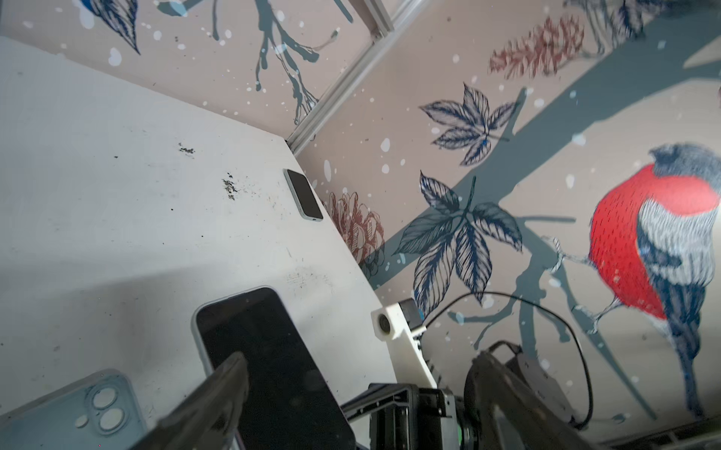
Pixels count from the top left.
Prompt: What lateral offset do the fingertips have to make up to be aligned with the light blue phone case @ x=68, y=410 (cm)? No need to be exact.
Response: The arm's lateral step to align the jaws with the light blue phone case is 23 cm to the left.

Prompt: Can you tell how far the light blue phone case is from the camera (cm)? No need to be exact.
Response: The camera depth at the light blue phone case is 20 cm.

